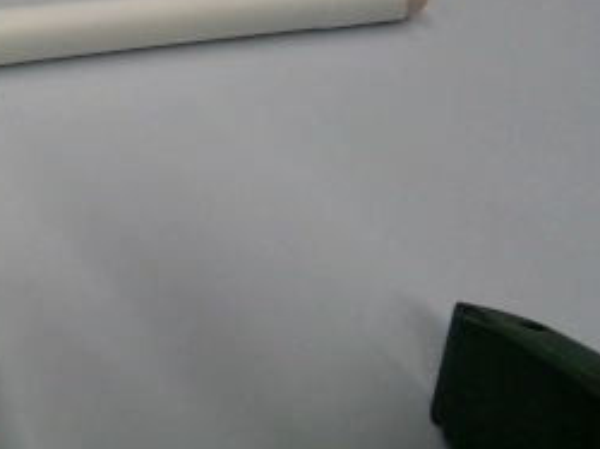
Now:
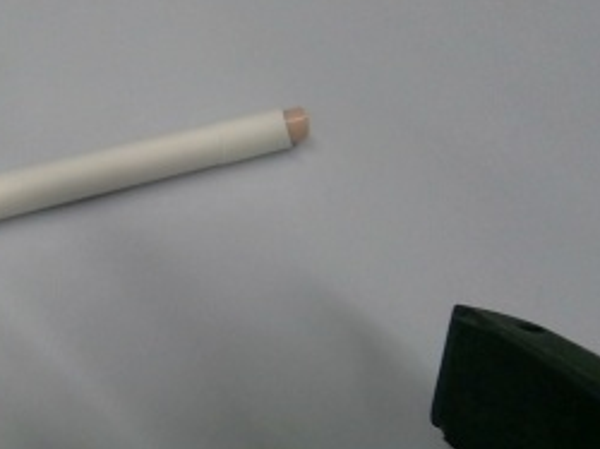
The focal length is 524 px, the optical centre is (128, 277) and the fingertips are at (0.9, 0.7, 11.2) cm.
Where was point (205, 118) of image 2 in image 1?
out of view
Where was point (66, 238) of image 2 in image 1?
[135, 94]
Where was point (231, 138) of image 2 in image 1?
out of view
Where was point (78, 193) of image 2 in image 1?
[163, 38]
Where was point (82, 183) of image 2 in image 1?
[168, 24]
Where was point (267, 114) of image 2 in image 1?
out of view
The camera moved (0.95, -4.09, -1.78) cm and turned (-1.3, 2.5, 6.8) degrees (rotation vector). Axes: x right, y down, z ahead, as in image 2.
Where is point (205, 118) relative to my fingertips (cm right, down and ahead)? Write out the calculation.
Same point in image 1: out of view, so can't triangulate
Depth by eye: about 16.8 cm
Right of the camera = (x - centre x) * depth / focal length = (205 - 128) * 16.8 / 524 = 2.5 cm
Down from the camera = (y - centre y) * depth / focal length = (118 - 277) * 16.8 / 524 = -5.1 cm
From the fingertips = (right, down, depth) - fingertips = (2.5, -5.1, 16.8) - (0.9, 0.7, 11.2) = (1.6, -5.8, 5.6) cm
Between the fingers? no
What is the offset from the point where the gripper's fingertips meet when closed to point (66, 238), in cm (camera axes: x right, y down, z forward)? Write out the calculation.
Same point in image 1: (135, 94)
Lens distortion: small
With the camera's turn undone = (135, 94) rotated by (1.3, -2.5, -6.8) degrees = (90, 82)
Parallax in y = 82 - 238 = -156 px
Pixels from centre = 82 - 277 = -195 px
Depth = (focal length * move down - pixels from centre * move ahead) / parallax = (524 * (-4.09) - (-195) * (-1.78)) / (-156) = (-2143.16 - 347.1) / (-156) = -2490.26 / (-156) = 16.0 cm
Right of the camera = (x - centre x) * depth / focal length = (66 - 128) * 16.0 / 524 = -1.9 cm
Down from the camera = (y - centre y) * depth / focal length = (238 - 277) * 16.0 / 524 = -1.2 cm
From the fingertips = (right, down, depth) - fingertips = (-1.9, -1.2, 16.0) - (0.9, 0.7, 11.2) = (-2.8, -1.9, 4.8) cm
Between the fingers? no
